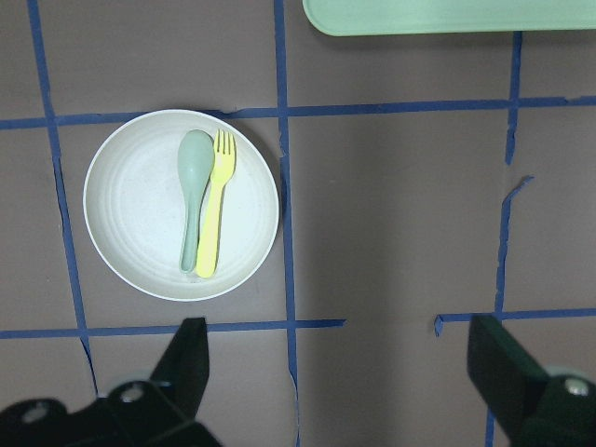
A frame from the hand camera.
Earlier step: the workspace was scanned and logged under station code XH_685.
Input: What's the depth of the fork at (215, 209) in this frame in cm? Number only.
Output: 45.6
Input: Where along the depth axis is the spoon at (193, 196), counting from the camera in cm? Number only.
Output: 46.0
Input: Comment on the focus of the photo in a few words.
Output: Mostly sharp and clear
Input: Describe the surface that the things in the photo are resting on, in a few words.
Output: Grey surface with blue tape lines
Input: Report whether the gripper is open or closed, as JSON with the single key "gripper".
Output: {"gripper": "open"}
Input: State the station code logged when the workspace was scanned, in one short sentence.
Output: The station code was XH_685.
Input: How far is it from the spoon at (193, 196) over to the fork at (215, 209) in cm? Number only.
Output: 2.9
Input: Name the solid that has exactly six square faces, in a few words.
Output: A cube
